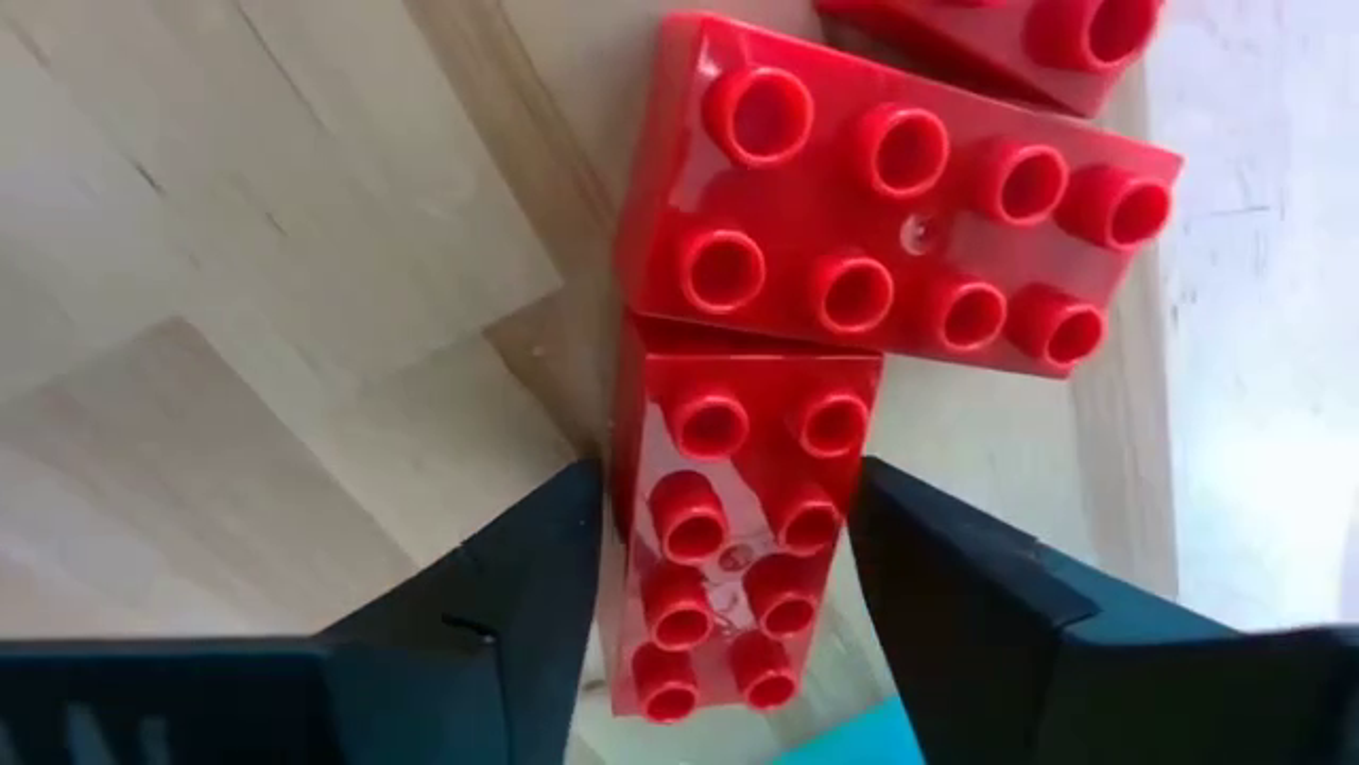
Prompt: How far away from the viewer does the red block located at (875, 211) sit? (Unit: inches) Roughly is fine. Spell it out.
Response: three inches

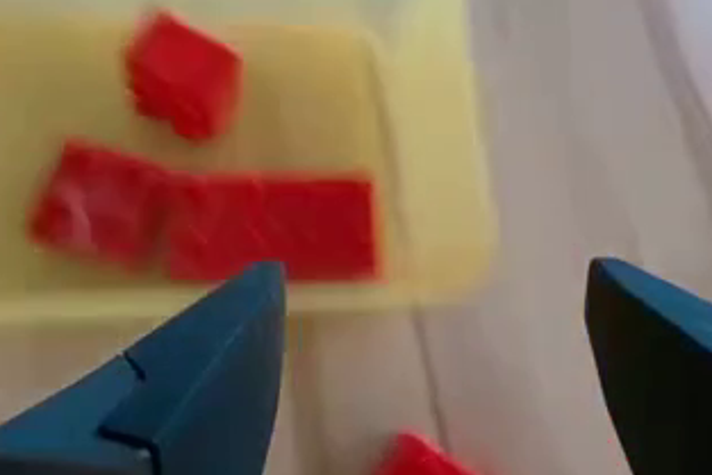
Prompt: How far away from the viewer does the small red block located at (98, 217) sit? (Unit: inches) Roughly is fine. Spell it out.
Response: nine inches

